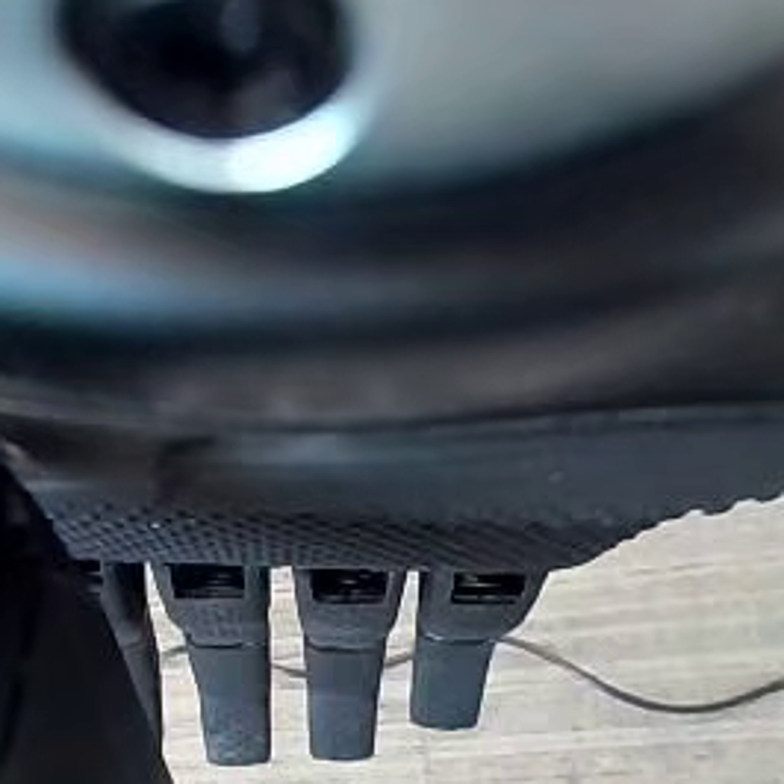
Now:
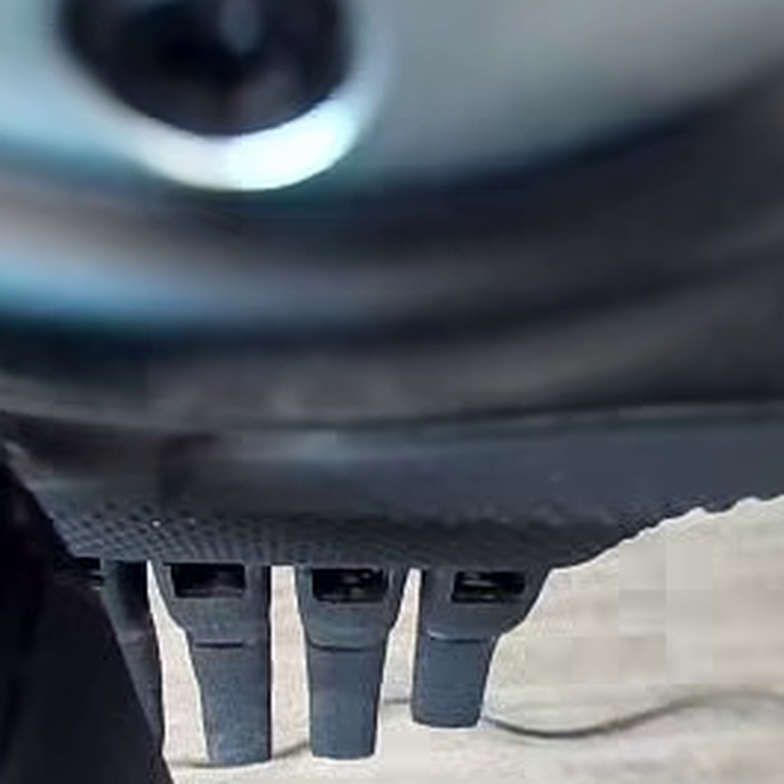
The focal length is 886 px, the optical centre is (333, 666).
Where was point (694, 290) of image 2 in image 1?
on the gripper
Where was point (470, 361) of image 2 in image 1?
on the gripper
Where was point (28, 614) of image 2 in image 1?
on the gripper
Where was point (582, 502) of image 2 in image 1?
on the gripper
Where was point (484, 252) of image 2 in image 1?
on the gripper
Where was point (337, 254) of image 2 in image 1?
on the gripper
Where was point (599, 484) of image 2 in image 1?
on the gripper
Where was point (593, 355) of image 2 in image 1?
on the gripper
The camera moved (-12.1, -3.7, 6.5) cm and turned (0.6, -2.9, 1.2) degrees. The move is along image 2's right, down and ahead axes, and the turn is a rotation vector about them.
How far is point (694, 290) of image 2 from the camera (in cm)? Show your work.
In image 1: it moves with the camera, so can't triangulate
Estimated depth ≈ 4.6 cm
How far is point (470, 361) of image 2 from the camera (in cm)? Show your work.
In image 1: it moves with the camera, so can't triangulate
Estimated depth ≈ 4.9 cm
